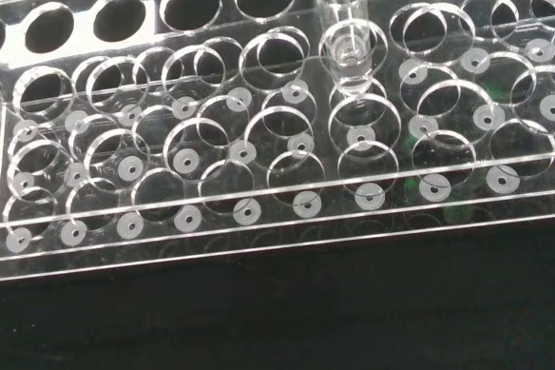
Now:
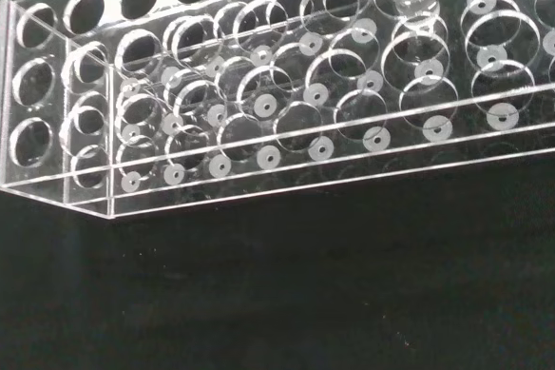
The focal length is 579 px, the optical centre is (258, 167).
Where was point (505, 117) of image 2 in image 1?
[437, 188]
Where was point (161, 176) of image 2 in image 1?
[56, 235]
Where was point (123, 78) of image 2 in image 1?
[18, 120]
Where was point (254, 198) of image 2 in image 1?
[166, 263]
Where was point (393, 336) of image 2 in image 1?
out of view
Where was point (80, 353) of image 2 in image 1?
out of view
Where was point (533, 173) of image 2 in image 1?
[463, 247]
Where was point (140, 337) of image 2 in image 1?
out of view
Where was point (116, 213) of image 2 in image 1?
out of view
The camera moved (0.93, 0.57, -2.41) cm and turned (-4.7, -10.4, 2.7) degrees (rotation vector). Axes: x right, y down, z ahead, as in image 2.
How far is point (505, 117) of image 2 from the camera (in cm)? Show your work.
Match in image 1: (437, 188)
Lens distortion: small
Corrected for the turn = (437, 188) rotated by (4.7, 10.4, -2.7) degrees = (560, 128)
Disparity in x = 560 - 505 = 55 px
Pixels from centre = 560 - 258 = 302 px
Depth = (focal length * move right - pixels from centre * move ahead) / disparity = (579 * 0.93 - 302 * (-2.41)) / 55 = (538.47 - (-727.82)) / 55 = 1266.29 / 55 = 23.0 cm
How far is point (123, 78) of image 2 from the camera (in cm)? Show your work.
Match in image 1: (18, 120)
Lens distortion: small
Corrected for the turn = (18, 120) rotated by (4.7, 10.4, -2.7) degrees = (129, 84)
Disparity in x = 129 - 123 = 6 px, too small to triangulate
Depth: about 27.6 cm
